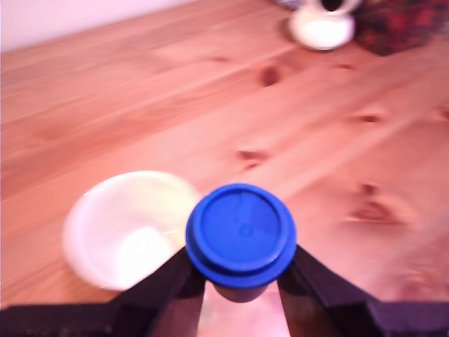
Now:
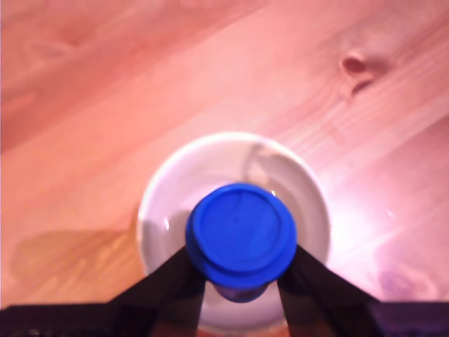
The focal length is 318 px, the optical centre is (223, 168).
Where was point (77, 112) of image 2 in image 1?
[41, 182]
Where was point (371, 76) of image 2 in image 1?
[257, 161]
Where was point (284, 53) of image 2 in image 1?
[198, 147]
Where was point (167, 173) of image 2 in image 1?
[95, 193]
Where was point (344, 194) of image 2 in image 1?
hidden
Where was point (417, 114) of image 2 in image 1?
[288, 184]
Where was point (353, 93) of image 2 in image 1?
[245, 170]
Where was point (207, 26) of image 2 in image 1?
[147, 131]
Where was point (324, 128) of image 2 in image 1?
hidden
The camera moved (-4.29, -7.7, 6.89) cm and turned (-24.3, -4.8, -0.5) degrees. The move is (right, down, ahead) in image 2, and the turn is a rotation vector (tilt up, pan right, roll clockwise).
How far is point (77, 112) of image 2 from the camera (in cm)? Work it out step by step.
Match in image 1: (41, 182)
Lens distortion: small
Without the rotation = (41, 182) rotated by (24.3, 4.8, 0.5) degrees = (64, 42)
Shift in y = 42 − 112 = -70 px
Pixels from centre = 42 − 168 = -126 px
Depth = (focal length × move down − pixels from centre × move ahead) / shift = (318 × (-7.7) − (-126) × 6.89) / (-70) = (-2448.6 − (-868.14)) / (-70) = -1580.46 / (-70) = 22.6 cm
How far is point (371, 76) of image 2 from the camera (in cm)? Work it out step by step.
Match in image 1: (257, 161)
Lens distortion: small
Without the rotation = (257, 161) rotated by (24.3, 4.8, 0.5) degrees = (291, 15)
Shift in x = 291 − 371 = -80 px
Pixels from centre = 291 − 223 = 68 px
Depth = (focal length × move right − pixels from centre × move ahead) / shift = (318 × (-4.29) − 68 × 6.89) / (-80) = (-1364.22 − 468.52) / (-80) = -1832.74 / (-80) = 22.9 cm
